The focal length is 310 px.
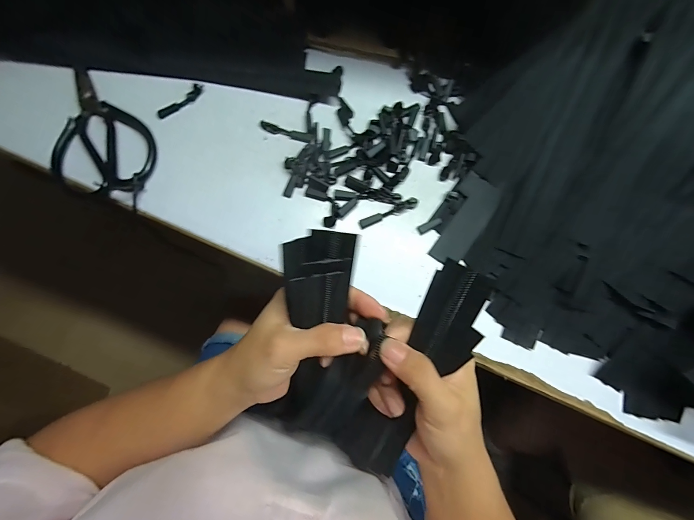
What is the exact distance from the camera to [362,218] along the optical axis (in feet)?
1.054

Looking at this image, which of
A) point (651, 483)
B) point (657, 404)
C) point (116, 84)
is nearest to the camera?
point (657, 404)

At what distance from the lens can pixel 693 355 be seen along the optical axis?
25.6 centimetres

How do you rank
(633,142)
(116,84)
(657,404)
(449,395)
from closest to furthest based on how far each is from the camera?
(449,395) < (633,142) < (657,404) < (116,84)

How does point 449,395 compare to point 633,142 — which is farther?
point 633,142

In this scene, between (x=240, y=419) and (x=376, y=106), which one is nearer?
(x=240, y=419)

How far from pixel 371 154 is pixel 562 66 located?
0.620ft

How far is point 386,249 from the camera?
31.7 cm

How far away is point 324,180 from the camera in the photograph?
325mm

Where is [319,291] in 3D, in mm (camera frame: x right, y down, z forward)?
(-17, 19, 190)

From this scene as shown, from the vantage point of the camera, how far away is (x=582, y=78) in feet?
0.917

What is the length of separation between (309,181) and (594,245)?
0.889ft

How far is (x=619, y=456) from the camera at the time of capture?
47.4cm

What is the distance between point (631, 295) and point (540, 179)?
0.423ft

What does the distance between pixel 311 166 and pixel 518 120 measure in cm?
20.8

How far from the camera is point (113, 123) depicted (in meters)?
0.338

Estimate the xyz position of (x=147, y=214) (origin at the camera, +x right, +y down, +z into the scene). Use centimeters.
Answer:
(-20.5, -4.7, 32.4)

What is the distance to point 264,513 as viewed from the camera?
188mm

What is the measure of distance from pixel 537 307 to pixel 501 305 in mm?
31

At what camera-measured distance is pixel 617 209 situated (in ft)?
0.872

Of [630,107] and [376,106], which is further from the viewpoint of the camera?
[376,106]

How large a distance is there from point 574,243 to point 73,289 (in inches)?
59.74

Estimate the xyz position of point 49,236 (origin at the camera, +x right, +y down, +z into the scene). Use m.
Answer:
(-0.898, -0.071, 0.950)
